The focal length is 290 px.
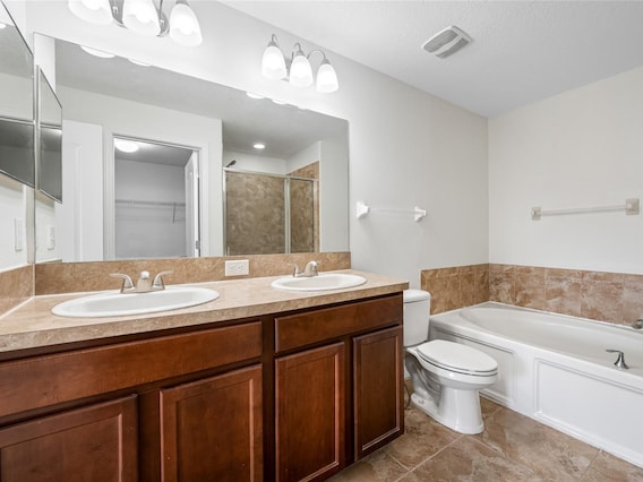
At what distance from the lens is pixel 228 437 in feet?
3.41

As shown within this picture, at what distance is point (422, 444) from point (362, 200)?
1561mm

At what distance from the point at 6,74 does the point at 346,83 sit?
1726 mm

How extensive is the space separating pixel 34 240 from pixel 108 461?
0.89m

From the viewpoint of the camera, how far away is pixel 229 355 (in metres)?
1.03

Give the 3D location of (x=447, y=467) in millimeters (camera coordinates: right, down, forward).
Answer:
(647, 1161, 1464)

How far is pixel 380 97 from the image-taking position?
2.22 metres

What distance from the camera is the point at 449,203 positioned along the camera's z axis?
267 centimetres

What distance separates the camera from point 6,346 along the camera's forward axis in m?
0.74

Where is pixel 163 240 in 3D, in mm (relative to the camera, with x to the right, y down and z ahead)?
(-778, -3, 1436)

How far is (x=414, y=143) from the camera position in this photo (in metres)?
2.42

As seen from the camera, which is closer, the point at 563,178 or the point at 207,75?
the point at 207,75

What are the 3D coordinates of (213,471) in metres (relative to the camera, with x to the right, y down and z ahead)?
(-0.38, 0.81, 1.02)

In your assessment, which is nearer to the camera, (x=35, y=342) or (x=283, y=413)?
(x=35, y=342)

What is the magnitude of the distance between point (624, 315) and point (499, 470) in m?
1.67

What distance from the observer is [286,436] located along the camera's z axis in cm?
117

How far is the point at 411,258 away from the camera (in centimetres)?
240

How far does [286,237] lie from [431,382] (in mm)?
1426

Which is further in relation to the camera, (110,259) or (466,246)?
(466,246)

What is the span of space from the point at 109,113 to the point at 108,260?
68 centimetres

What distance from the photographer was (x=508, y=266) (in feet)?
9.39

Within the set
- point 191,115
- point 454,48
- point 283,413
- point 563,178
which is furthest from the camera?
point 563,178

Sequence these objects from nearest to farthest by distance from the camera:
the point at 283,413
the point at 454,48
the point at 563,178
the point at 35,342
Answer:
1. the point at 35,342
2. the point at 283,413
3. the point at 454,48
4. the point at 563,178
